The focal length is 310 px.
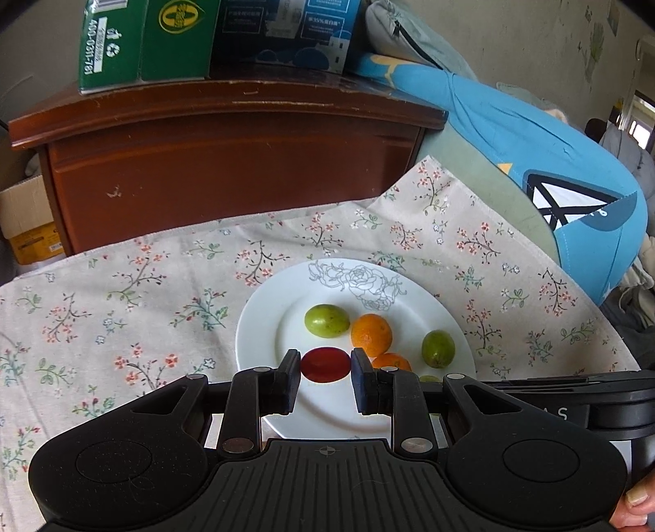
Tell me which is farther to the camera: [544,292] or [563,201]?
[544,292]

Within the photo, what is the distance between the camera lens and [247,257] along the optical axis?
28.9cm

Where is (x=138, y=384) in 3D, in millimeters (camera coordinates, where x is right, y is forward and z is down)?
(-138, 182, 74)

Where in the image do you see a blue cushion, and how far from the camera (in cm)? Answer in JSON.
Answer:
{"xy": [552, 163], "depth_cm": 24.5}

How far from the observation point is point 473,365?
0.794 feet

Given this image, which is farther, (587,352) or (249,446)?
(587,352)

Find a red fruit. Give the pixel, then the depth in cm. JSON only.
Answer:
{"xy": [326, 364], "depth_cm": 14.1}

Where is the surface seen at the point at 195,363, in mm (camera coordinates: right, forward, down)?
(-98, 206, 59)

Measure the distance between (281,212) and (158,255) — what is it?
148 millimetres

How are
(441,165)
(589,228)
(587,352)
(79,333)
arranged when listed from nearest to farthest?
(79,333), (589,228), (587,352), (441,165)

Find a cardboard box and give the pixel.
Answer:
(29, 217)

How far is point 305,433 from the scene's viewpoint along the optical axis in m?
0.18

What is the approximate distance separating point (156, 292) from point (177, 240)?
0.212ft

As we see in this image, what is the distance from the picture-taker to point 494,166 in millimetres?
310

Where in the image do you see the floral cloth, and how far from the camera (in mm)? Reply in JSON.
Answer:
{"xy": [123, 311], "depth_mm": 219}

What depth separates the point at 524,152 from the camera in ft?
0.89

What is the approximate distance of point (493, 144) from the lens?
30.0 cm

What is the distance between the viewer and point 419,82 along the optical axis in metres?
0.36

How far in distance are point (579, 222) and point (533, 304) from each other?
0.11 m

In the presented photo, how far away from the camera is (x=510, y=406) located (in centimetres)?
7.1

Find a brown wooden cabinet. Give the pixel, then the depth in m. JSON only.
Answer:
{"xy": [229, 163], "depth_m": 0.271}

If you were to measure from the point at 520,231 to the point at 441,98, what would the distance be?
0.690 ft

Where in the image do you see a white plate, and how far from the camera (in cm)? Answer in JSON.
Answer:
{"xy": [262, 326], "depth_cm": 23.2}
